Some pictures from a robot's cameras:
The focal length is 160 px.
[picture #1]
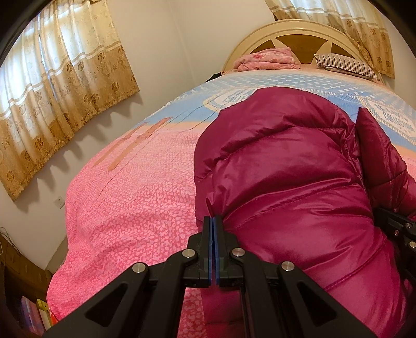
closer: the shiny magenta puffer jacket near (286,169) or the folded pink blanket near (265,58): The shiny magenta puffer jacket
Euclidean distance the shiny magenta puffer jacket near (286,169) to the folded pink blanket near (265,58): 1384 millimeters
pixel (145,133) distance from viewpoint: 457 millimeters
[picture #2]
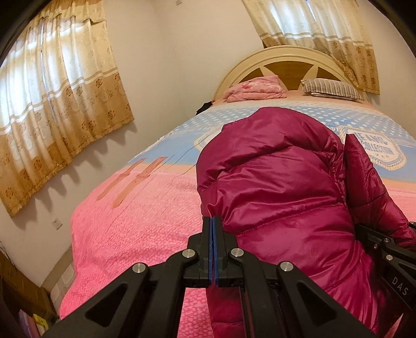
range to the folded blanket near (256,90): 1204 millimeters
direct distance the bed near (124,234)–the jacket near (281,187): 329 millimeters
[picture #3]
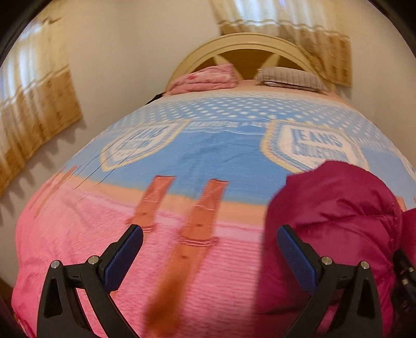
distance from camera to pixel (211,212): 250 millimeters
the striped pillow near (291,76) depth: 980 millimeters
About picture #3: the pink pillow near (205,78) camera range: 1110 millimeters
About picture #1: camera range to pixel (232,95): 539 millimeters
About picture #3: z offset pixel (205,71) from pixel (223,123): 706 millimeters
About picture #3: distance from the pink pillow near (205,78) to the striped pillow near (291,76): 712 millimeters
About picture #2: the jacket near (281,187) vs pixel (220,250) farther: The jacket near (281,187)
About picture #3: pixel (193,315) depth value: 132 millimeters
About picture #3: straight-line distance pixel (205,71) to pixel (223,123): 1070 millimeters
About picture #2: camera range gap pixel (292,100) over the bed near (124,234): 709 millimeters
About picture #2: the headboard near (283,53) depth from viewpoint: 1165 millimeters
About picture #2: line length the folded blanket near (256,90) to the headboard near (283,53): 669 millimeters
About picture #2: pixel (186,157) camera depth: 547 millimeters
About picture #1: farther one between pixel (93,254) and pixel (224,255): Pixel (93,254)
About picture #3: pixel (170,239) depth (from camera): 219 millimeters
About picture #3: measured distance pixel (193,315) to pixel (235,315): 47 millimeters
